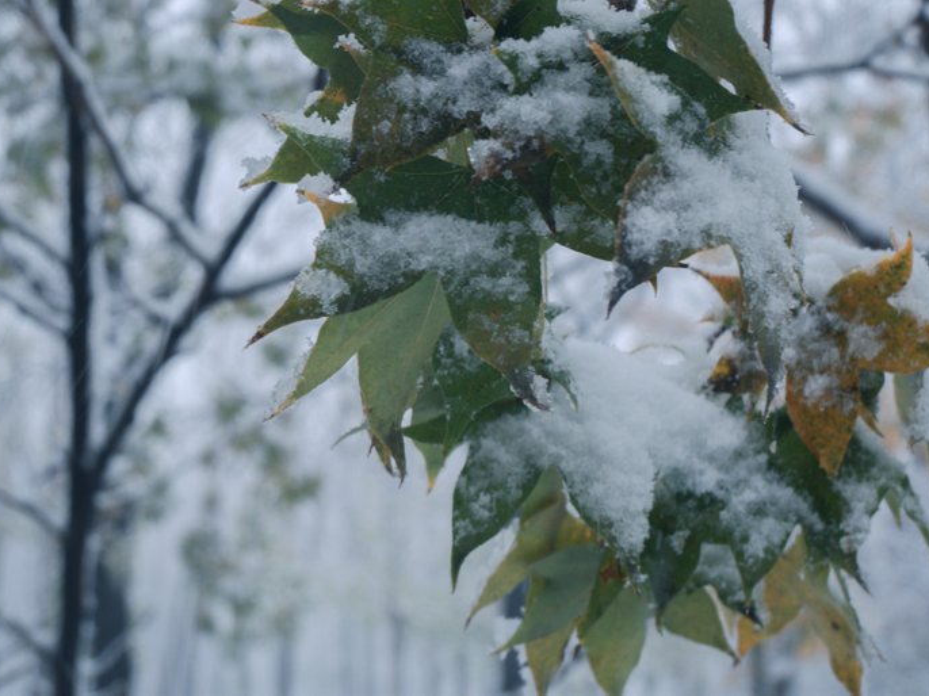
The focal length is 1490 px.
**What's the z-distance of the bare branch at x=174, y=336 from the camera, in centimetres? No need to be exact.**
193

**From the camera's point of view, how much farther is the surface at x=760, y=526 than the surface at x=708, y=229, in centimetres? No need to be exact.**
14

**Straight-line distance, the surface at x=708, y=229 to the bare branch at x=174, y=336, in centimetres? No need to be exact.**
139

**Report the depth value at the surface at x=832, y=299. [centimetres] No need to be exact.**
79

